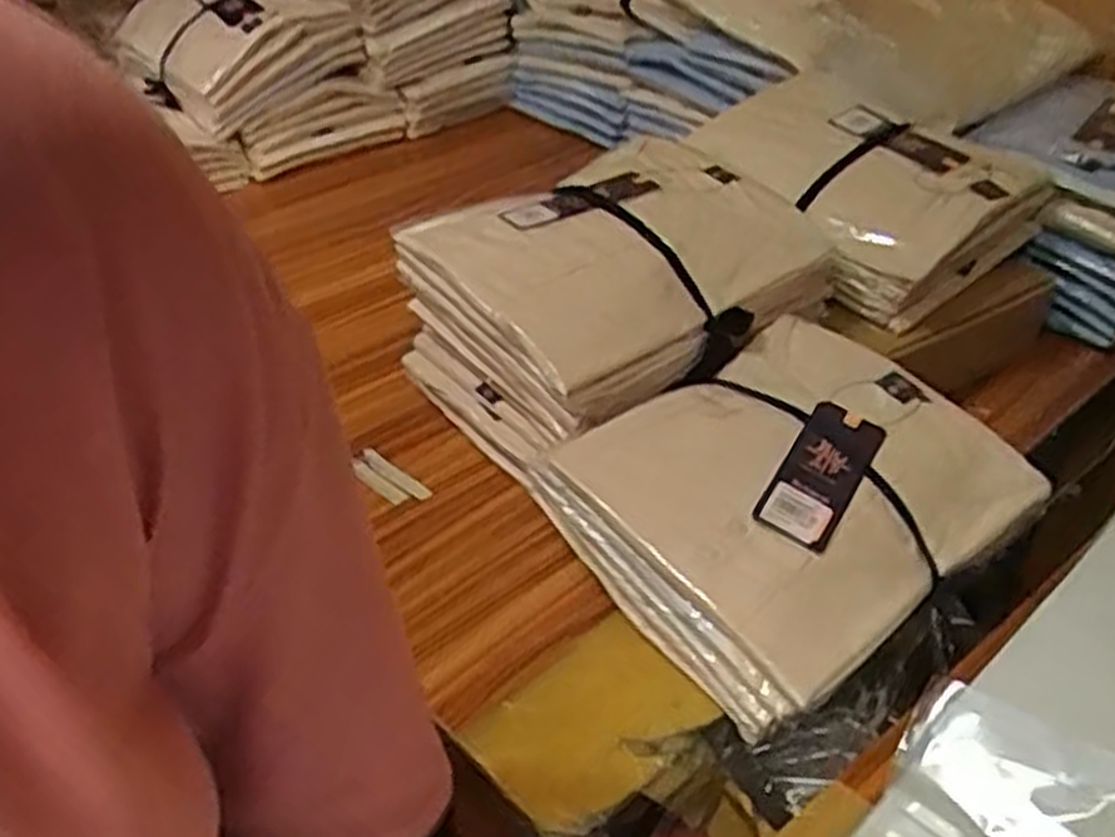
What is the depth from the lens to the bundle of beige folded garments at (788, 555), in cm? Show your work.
Opposite edges: (638, 628), (925, 383)
True size parallel to the image plane ≈ 24.3 cm
Apparent size = √((925 - 638)² + (628 - 383)²) = 377 px
Focal length ≈ 970 px
Depth = focal length · true size / apparent size = 970 · 24.3 / 377 = 62.5 cm
